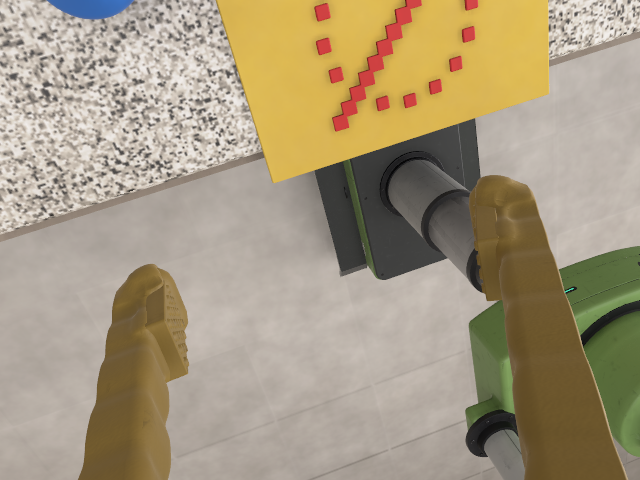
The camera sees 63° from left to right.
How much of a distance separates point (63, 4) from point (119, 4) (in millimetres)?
38

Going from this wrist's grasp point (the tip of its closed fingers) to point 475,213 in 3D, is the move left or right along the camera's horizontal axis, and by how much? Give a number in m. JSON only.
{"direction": "right", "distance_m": 0.043}

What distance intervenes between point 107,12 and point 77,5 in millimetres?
22

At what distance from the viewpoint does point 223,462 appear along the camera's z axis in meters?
2.154

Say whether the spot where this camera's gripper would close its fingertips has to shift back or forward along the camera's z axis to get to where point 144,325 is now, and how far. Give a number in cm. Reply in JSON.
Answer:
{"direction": "back", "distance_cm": 3.6}

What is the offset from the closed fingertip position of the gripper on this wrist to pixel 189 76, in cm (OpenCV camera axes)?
(-14.3, -18.3, 39.9)

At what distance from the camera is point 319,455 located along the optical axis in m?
2.275

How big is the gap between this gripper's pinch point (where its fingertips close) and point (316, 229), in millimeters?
1585

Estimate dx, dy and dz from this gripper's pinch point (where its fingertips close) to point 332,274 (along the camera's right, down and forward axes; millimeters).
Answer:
(43, 117, 1684)

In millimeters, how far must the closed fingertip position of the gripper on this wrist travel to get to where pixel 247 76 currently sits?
458

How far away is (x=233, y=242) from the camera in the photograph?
170.6cm

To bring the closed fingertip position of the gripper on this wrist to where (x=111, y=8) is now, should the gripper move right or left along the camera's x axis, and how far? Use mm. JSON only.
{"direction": "left", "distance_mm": 156}

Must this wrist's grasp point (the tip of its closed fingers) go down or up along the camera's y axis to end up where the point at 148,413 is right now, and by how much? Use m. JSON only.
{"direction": "down", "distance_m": 0.030}

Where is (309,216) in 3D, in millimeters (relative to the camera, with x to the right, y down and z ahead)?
(-35, -77, 1729)

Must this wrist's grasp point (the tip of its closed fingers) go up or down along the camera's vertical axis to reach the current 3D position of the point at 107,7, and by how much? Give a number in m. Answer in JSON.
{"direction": "up", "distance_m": 0.176}

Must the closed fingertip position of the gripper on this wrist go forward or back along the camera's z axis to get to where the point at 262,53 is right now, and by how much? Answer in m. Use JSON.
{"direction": "forward", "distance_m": 0.403}

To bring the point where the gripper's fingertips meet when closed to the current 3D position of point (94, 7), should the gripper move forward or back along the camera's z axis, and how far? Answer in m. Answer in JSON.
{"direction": "forward", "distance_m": 0.208}

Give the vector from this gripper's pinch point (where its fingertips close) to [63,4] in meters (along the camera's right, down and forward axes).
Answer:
(-0.186, -0.175, 0.205)

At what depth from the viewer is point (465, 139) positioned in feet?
5.138
